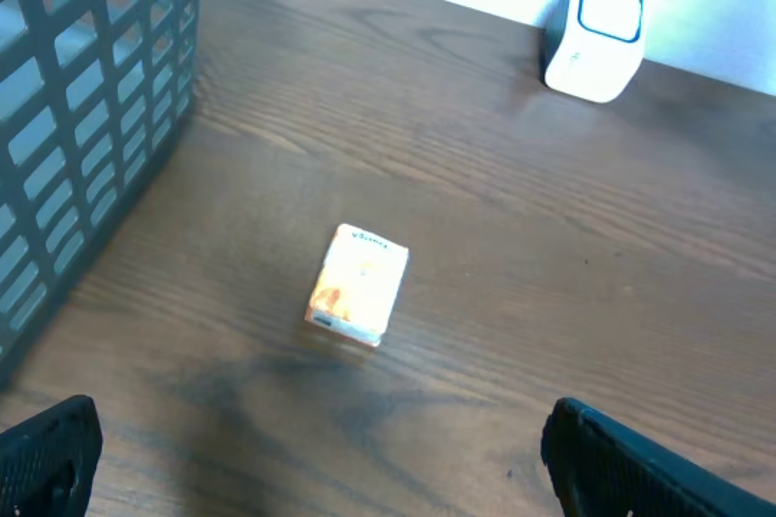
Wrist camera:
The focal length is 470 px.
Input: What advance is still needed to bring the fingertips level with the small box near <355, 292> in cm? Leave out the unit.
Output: 19.5
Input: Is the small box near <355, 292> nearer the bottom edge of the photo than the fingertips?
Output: no
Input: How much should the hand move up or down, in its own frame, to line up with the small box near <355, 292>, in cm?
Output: down: 8.2
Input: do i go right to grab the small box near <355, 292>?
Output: yes
